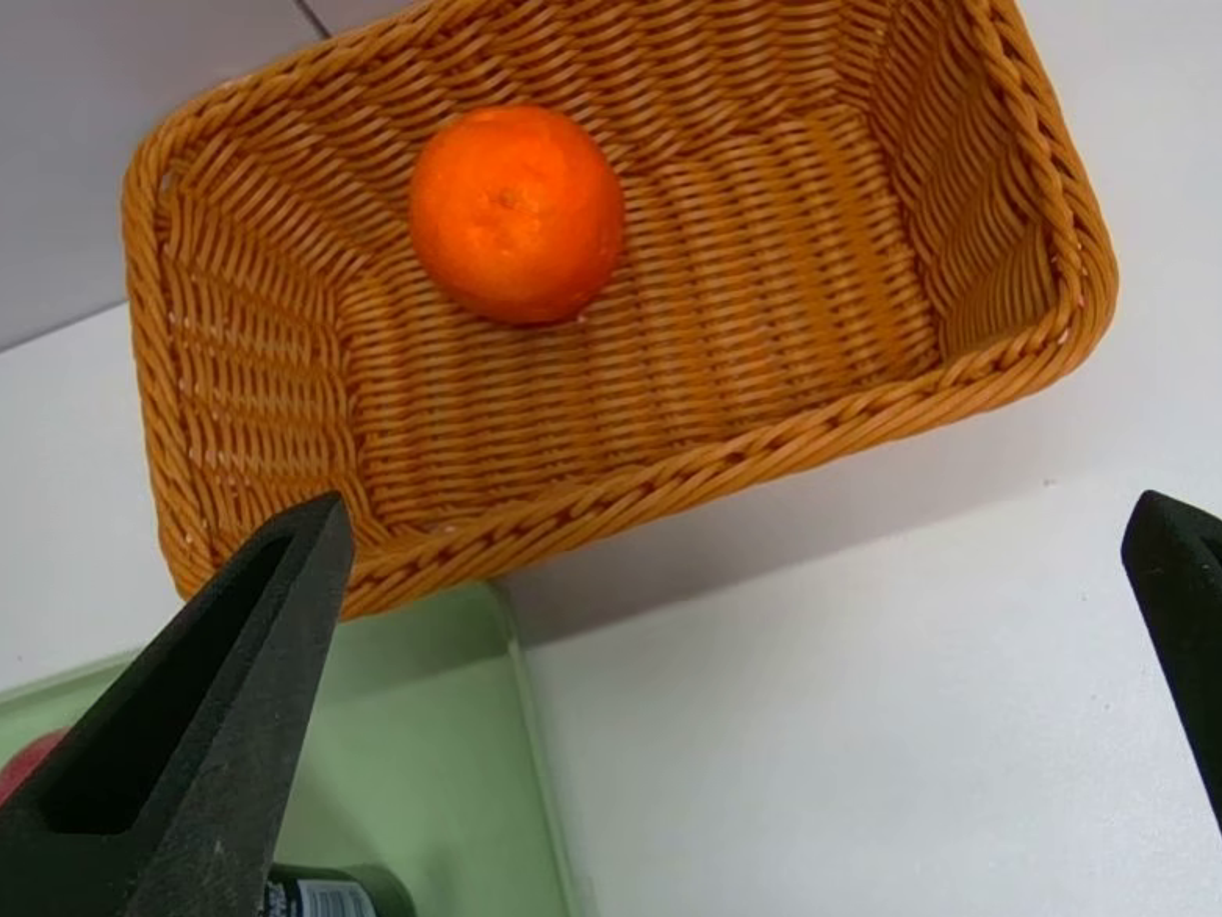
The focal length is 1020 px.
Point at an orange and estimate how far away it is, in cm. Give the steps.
Position in the image: (518, 215)
Edge pixels: (517, 104), (517, 327)
Span in the image = 327 - 104 = 223 px
True span ~ 7.0 cm
Distance from the camera = focal length * true span / span in the image = 1020 * 7.0 / 223 = 32.0 cm
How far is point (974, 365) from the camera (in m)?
0.27
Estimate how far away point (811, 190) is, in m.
0.37
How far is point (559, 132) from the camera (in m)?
0.33
